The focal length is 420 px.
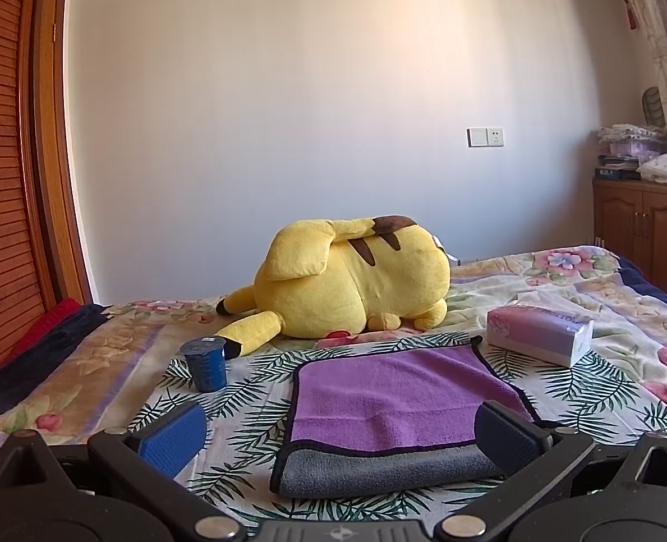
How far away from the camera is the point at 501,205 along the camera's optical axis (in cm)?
176.8

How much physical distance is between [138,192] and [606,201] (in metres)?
2.155

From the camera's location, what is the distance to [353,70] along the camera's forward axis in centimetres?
164.1

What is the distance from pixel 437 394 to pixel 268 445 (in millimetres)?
215

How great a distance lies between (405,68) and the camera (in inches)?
64.62

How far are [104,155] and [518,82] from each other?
191.8cm

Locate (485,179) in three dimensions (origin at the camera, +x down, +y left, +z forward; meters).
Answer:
(-0.415, -0.671, 1.745)

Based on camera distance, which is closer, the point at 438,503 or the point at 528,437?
the point at 528,437

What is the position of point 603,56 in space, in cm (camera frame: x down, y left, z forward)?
(-113.1, -134.6, 158.7)

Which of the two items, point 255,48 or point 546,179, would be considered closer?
point 255,48

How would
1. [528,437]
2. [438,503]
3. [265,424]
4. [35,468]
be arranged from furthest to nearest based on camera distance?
[265,424] → [438,503] → [528,437] → [35,468]

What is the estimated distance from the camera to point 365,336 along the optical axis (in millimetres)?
746

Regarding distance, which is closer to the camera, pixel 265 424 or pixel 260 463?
pixel 260 463

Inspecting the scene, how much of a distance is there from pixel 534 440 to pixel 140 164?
6.301 feet

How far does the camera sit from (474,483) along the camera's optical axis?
327 millimetres

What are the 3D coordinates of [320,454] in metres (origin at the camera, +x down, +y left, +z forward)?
(0.169, 0.013, 0.360)

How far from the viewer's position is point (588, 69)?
1.611 meters

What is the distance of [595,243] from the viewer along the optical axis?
175.8 centimetres

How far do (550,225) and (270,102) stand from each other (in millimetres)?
1381

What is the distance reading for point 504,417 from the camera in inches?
4.30

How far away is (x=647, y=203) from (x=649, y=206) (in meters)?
0.023

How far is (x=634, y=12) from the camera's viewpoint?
1.323 meters

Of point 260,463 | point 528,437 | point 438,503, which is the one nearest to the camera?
point 528,437
